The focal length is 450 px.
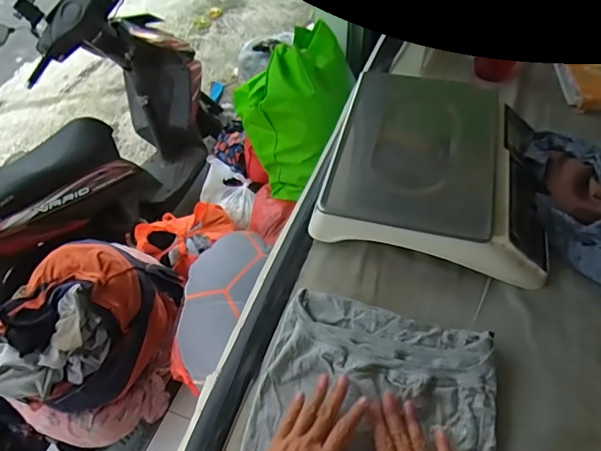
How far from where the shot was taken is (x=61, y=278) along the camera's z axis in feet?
3.685

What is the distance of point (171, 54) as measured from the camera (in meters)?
2.023

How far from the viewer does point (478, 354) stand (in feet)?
1.766

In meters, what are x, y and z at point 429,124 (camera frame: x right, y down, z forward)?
(0.197, -0.154, 0.689)

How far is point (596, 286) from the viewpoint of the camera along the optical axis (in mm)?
608

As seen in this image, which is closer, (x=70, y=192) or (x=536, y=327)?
(x=536, y=327)

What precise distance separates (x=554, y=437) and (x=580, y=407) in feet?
0.169

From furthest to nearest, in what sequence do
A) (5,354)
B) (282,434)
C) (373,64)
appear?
(5,354)
(373,64)
(282,434)

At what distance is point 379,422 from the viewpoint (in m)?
0.488

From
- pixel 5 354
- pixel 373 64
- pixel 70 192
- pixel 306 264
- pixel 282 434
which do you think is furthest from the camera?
pixel 70 192

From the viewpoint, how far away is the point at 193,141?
2221mm

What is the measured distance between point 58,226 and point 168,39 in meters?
0.969

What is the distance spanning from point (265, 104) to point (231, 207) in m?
0.614

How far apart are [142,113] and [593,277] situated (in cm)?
205.8

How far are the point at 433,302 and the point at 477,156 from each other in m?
0.216

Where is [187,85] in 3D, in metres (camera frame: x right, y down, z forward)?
(-0.528, -0.658, 2.120)

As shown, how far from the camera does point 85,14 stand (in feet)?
5.886

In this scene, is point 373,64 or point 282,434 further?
point 373,64

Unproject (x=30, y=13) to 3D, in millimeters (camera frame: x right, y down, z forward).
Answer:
(-1128, -884, 1889)

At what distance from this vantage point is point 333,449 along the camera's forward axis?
45.8 centimetres

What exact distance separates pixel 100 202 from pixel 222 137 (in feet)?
2.078

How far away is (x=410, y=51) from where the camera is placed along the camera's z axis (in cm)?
95.7
